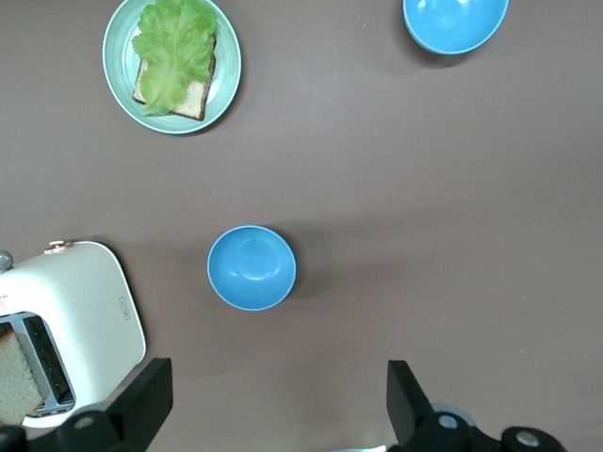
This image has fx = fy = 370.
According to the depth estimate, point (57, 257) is 53.2 centimetres from the camera.
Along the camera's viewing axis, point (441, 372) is 64.0 centimetres out.
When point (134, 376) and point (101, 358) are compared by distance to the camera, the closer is point (101, 358).
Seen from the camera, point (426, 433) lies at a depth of 9.9 centimetres.
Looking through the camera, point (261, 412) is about 67.2 centimetres away.
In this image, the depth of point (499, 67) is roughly 53.2 centimetres.
